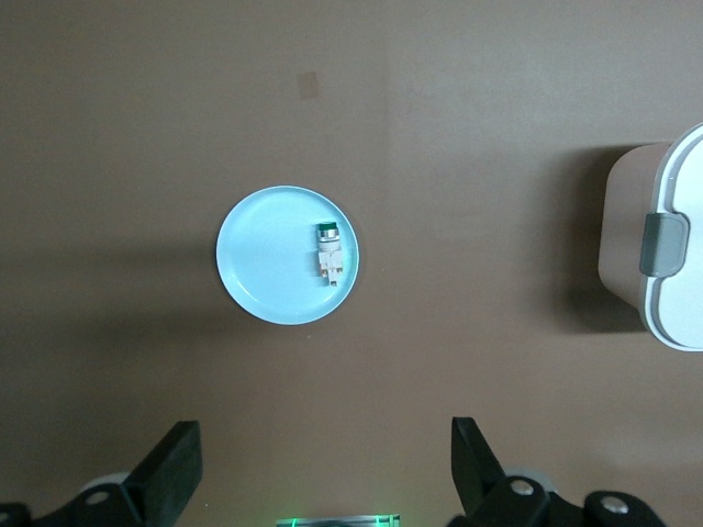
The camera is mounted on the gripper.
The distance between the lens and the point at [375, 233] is 22.3 inches.
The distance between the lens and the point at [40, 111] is 20.7 inches.
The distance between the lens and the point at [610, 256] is 21.0 inches.
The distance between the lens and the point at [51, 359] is 23.8 inches.
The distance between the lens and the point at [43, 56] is 20.1 inches.
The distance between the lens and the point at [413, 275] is 22.9 inches.
